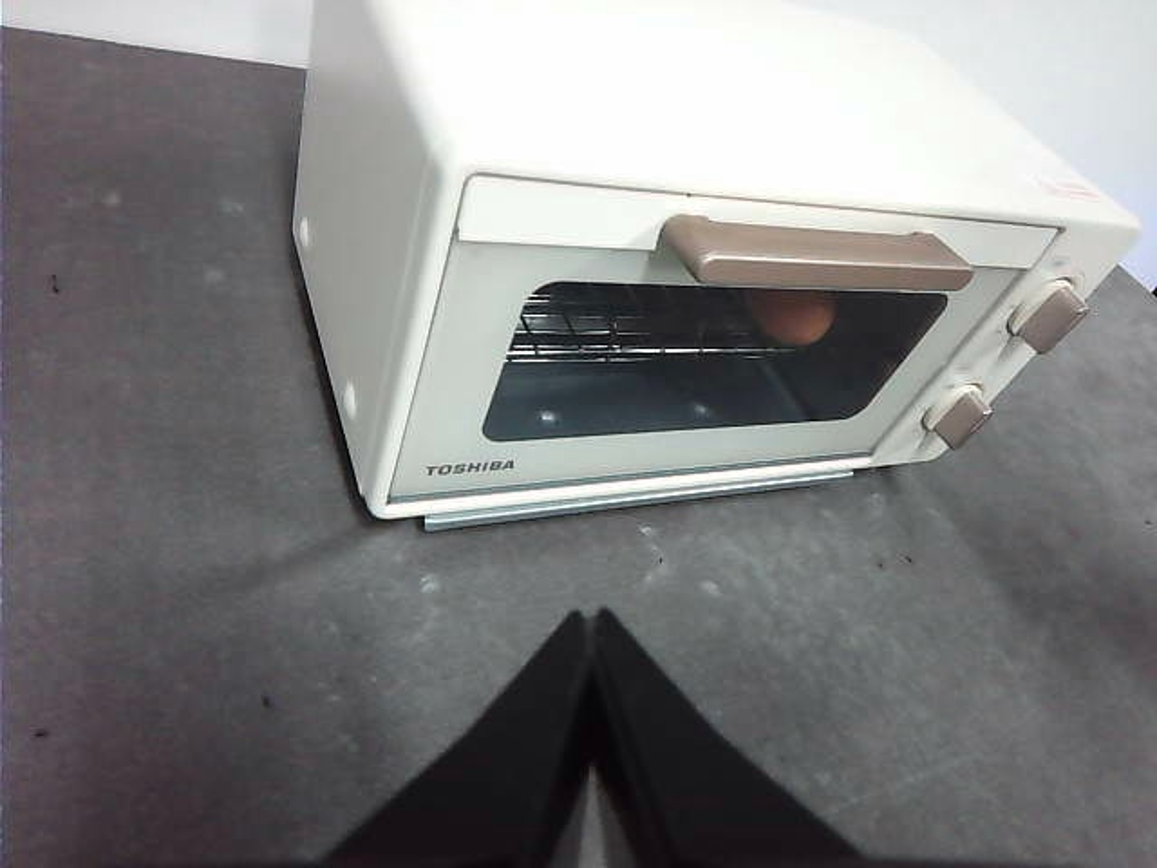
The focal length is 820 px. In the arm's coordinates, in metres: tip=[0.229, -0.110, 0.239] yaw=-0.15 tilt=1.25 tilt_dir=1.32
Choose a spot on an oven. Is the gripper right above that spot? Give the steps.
Oven: pixel (707, 272)
Spot straight below the gripper: below the picture
Offset right in the picture ≈ 0.046 m
Offset up in the picture ≈ 0.171 m
Picture right, in the arm's axes = (cos(yaw), sin(yaw)) = (cos(-0.15), sin(-0.15)) = (0.989, -0.149)
Picture up, in the arm's axes = (-sin(yaw), cos(yaw)) = (0.149, 0.989)
Move = offset right × picture right + offset up × picture up = 0.046 × (0.989, -0.149) + 0.171 × (0.149, 0.989) = (0.071, 0.162) m
Target = tip + move = (0.229, -0.110) + (0.071, 0.162) = (0.300, 0.052) m
Length of the move = √(0.071² + 0.162²) = 0.177 m
Lined up (within 0.02 m)? 0.177 ≥ 0.02, so no
